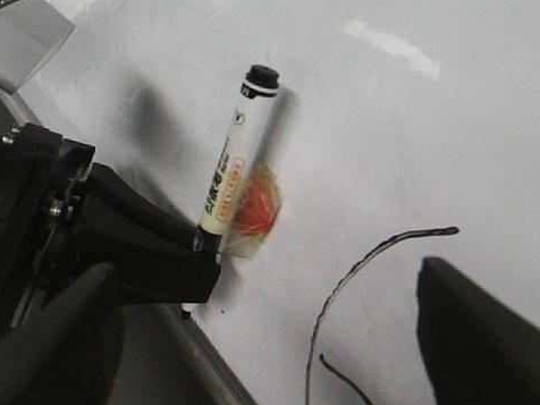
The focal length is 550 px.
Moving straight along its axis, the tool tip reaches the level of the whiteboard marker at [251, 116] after 5 inches.
